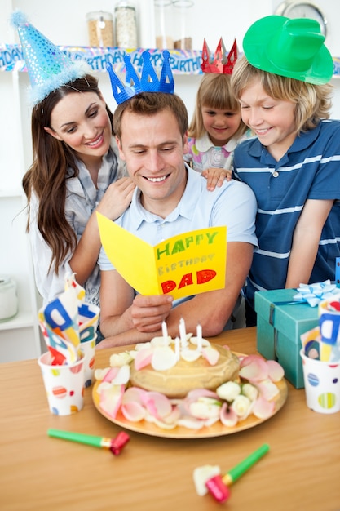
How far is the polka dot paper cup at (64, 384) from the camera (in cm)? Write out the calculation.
Endpoints: (49, 354), (49, 411)
Actual span ≈ 9.7 cm
Apparent span = 411 − 354 = 57 px
Focal length ≈ 500 px
Depth = focal length × actual span ÷ apparent span = 500 × 9.7 ÷ 57 = 85.1 cm
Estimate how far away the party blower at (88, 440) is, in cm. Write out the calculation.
Endpoints: (47, 435), (129, 438)
Actual span ≈ 13.0 cm
Apparent span = √((129 − 47)² + (438 − 435)²) = 82 px
Depth = focal length × actual span ÷ apparent span = 500 × 13.0 ÷ 82 = 79.3 cm
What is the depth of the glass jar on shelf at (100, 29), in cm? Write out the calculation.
Endpoints: (100, 11), (100, 48)
Actual span ≈ 18.4 cm
Apparent span = 48 − 11 = 37 px
Depth = focal length × actual span ÷ apparent span = 500 × 18.4 ÷ 37 = 248.6 cm
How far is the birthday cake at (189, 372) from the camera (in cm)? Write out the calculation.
Endpoints: (93, 385), (287, 387)
Actual span ≈ 32.9 cm
Apparent span = √((287 − 93)² + (387 − 385)²) = 194 px
Depth = focal length × actual span ÷ apparent span = 500 × 32.9 ÷ 194 = 84.8 cm
